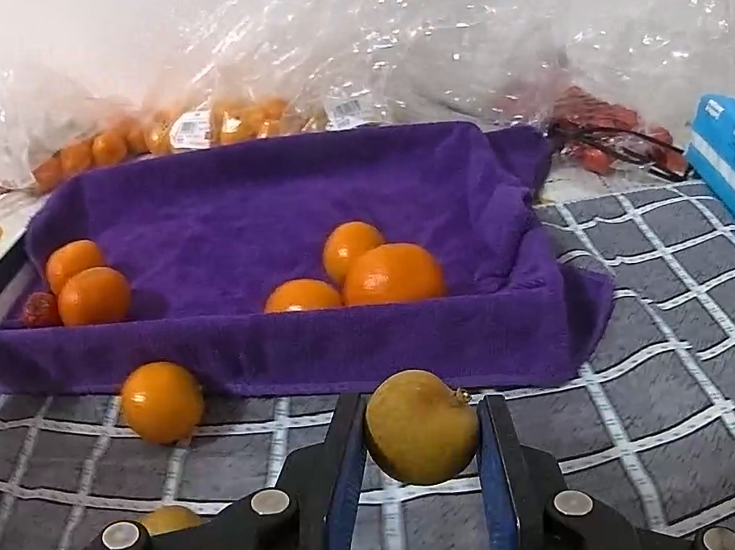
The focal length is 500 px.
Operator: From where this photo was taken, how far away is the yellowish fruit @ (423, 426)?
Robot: 10.5 centimetres.
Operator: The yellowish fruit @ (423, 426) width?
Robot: 2.5 centimetres.
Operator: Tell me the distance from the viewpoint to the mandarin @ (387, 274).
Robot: 19.7 centimetres.
